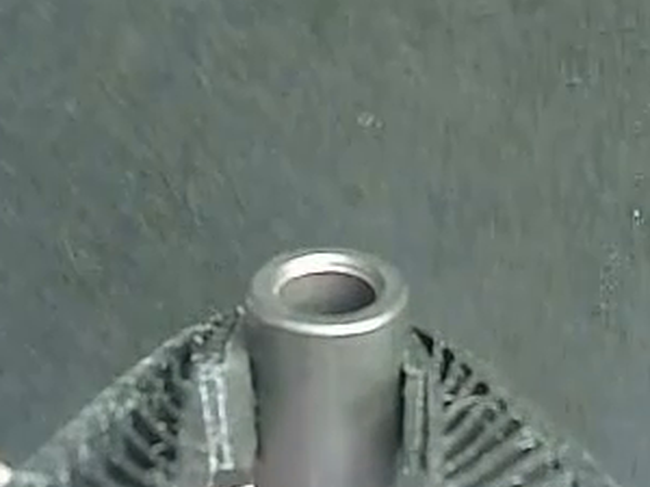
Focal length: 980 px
### Tell me: the gray sleeve at (319,436) or the point at (92,85), which is nearer the camera?
The gray sleeve at (319,436).

### Between the point at (200,351) and the gray sleeve at (319,436), how far is it?
0.018 m.

### I'd like to know the distance between the point at (319,107) and the point at (200,109).
0.029 m.

